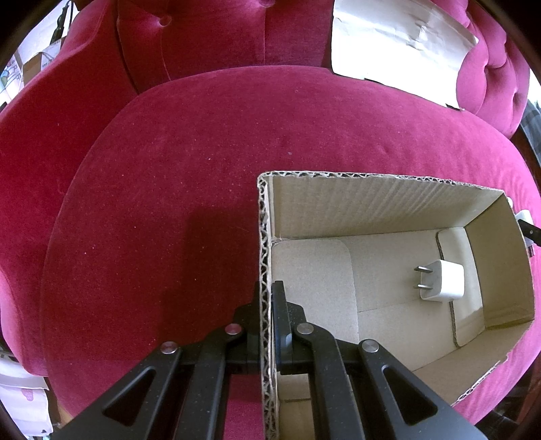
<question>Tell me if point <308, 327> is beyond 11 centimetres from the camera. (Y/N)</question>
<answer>N</answer>
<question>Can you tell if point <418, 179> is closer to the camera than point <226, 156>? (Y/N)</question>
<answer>Y</answer>
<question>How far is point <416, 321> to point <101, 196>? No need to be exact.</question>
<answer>31 centimetres</answer>
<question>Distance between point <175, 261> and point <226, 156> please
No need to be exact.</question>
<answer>10 centimetres</answer>
